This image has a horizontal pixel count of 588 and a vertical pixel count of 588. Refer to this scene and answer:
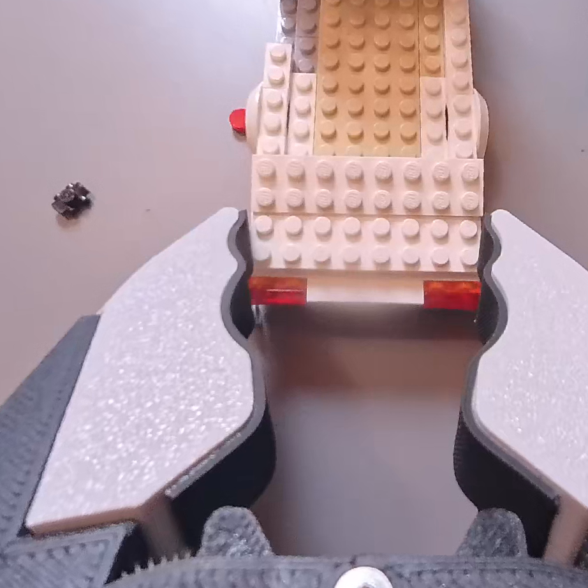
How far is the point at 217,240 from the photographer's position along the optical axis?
0.113 metres

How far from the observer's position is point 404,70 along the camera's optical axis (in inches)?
5.78

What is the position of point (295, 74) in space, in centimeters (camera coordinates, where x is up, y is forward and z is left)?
(6.7, 15.1, -0.1)

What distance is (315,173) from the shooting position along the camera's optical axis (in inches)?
5.53

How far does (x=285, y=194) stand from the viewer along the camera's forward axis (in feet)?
0.463

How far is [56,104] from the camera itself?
0.604 ft

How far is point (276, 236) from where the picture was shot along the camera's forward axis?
5.53 inches

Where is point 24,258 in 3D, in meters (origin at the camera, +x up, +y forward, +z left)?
(0.013, 0.173, 0.082)

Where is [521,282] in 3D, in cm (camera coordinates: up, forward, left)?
(0.3, 9.4, -4.4)

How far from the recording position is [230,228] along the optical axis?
0.117 meters

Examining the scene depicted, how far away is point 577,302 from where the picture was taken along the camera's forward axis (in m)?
0.088

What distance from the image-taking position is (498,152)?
163 millimetres
